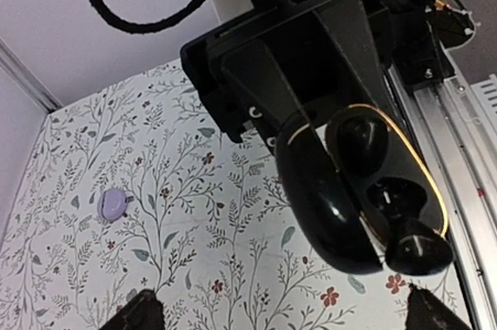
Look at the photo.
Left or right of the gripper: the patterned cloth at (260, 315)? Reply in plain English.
For the patterned cloth at (260, 315), it's left.
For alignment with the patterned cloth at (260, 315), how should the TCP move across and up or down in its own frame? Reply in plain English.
The gripper should go 23 mm left and 231 mm down.
